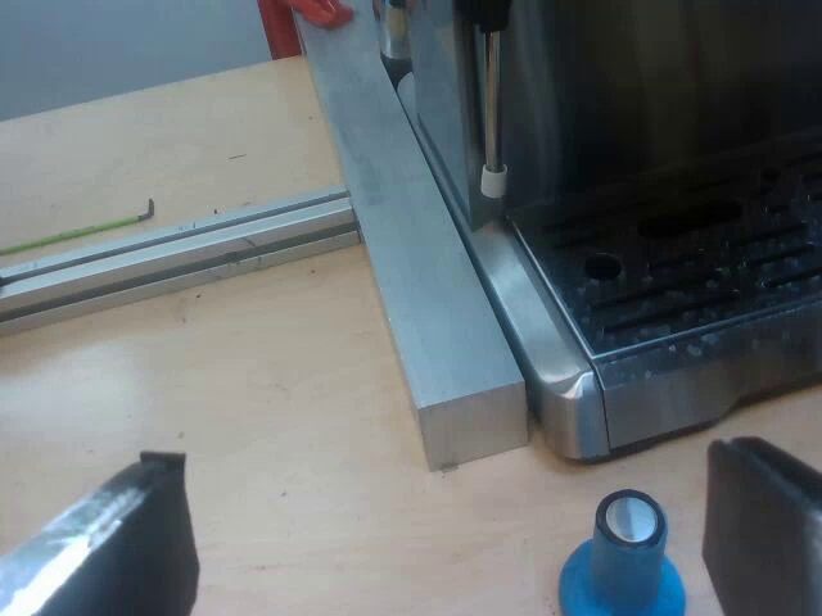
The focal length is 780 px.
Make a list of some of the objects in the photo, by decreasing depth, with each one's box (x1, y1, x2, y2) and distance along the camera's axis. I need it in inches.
1. silver espresso machine: [398, 0, 822, 459]; 16.5 in
2. square aluminum bar: [298, 0, 528, 468]; 13.8 in
3. blue coffee tamper: [560, 490, 686, 616]; 11.2 in

